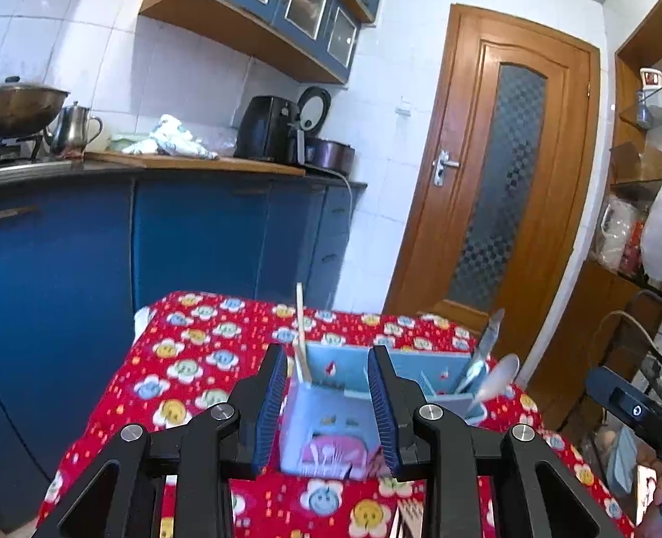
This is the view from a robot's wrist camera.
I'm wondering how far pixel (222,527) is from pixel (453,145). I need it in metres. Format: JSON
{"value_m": 1.57}
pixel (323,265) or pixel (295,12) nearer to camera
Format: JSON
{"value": "pixel (295,12)"}
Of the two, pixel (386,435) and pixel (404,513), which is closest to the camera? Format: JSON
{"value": "pixel (386,435)"}
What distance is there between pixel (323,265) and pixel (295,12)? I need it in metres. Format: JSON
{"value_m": 1.16}
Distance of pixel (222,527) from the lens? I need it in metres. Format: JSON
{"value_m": 0.04}
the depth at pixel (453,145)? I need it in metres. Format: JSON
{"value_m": 1.33}
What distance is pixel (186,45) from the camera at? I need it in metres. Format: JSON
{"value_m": 0.86}
